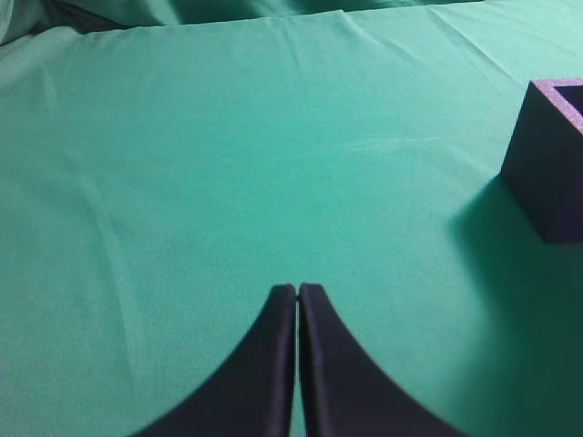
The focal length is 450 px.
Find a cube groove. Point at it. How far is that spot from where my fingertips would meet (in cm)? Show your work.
Where the fingertips would meet: pixel (299, 321), depth ≈ 12.0 cm
Cube groove: pixel (547, 174), depth ≈ 28.8 cm
Forward = object depth − fingertip depth = 28.8 − 12.0 = 16.8 cm
Right of the fingertips ≈ 16.1 cm
Down from the fingertips ≈ -5.0 cm
Total distance = √(forward² + right² + down²) = √(16.8² + 16.1² + (-5.0)²) = 23.8 cm
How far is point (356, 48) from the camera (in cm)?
54.0
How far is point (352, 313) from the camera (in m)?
0.262
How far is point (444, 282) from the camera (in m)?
0.276
